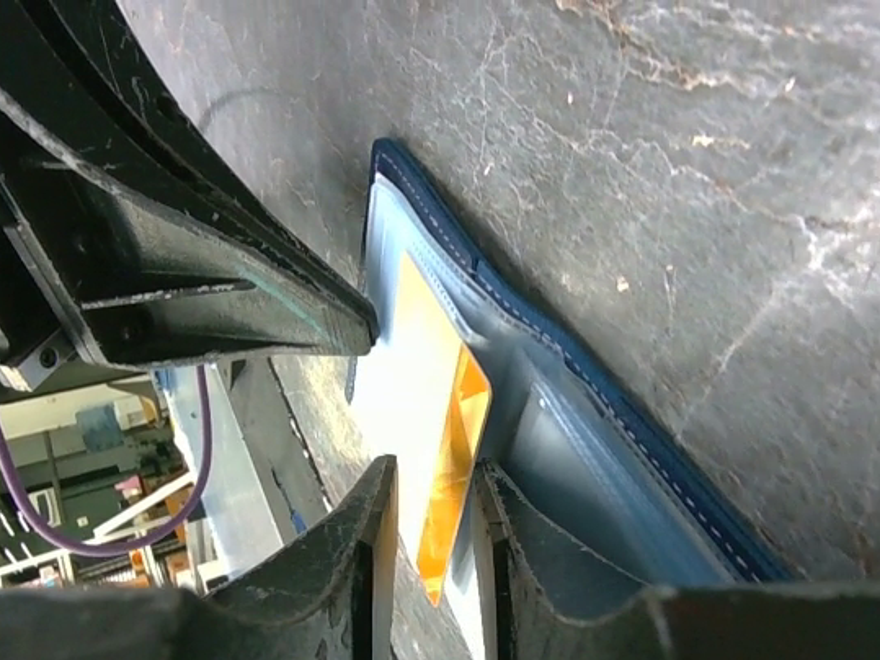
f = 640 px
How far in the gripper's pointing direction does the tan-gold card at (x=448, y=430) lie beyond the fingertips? 15mm
